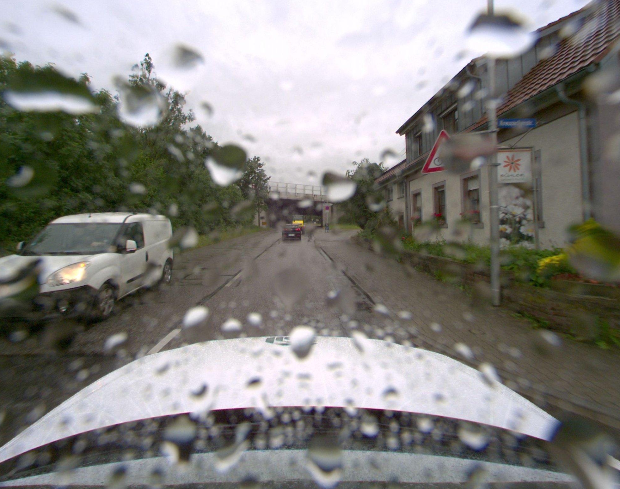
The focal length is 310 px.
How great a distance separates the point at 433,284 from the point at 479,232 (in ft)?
14.6

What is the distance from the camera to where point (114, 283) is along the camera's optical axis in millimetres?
4989

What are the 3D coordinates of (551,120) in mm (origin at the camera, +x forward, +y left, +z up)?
(7179, -5378, 2784)

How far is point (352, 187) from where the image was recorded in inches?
767

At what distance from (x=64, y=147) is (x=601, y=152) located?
488 inches

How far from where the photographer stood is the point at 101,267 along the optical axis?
15.2 ft

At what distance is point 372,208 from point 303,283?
1262cm

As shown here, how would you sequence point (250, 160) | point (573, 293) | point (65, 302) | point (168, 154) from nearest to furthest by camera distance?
point (65, 302)
point (573, 293)
point (168, 154)
point (250, 160)

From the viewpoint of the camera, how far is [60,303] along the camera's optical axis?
4.10m

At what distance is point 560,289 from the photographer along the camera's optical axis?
497 centimetres

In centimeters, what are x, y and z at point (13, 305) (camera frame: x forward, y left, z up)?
(387, 399, -81)

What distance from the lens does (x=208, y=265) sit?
35.5 feet

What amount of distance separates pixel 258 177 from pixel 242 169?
5489 millimetres

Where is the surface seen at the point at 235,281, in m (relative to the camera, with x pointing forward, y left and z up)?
(7.76, 1.96, -0.92)

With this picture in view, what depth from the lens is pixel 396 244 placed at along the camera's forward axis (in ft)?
38.4

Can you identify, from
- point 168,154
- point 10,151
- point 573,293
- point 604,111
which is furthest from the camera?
point 168,154

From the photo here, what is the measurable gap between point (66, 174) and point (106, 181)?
1301 millimetres

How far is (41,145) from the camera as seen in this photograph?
7349 mm

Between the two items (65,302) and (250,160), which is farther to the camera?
(250,160)

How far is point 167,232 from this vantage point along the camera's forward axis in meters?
7.49

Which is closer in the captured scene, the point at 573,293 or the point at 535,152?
the point at 573,293

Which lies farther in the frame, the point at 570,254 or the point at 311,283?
the point at 311,283

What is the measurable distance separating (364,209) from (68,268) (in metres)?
16.8
